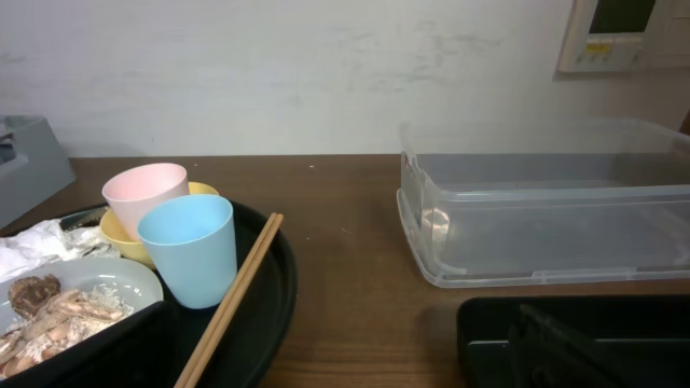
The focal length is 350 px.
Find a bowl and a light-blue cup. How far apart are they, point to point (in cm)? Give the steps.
Bowl: pixel (130, 248), depth ≈ 33.9 cm
Light-blue cup: pixel (185, 230), depth ≈ 32.5 cm
Difference in the image plane ≈ 6.4 cm
Depth difference = 33.9 - 32.5 = 1.4 cm
Distance = sqrt(difference in the image plane^2 + depth difference^2) = sqrt(6.4^2 + 1.4^2) = 6.6 cm
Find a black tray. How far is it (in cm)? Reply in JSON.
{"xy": [638, 323], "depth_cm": 27.1}
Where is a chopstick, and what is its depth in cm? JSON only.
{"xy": [192, 371], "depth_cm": 25.3}
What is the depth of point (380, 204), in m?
0.477
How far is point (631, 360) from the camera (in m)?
0.262
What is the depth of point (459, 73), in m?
0.553
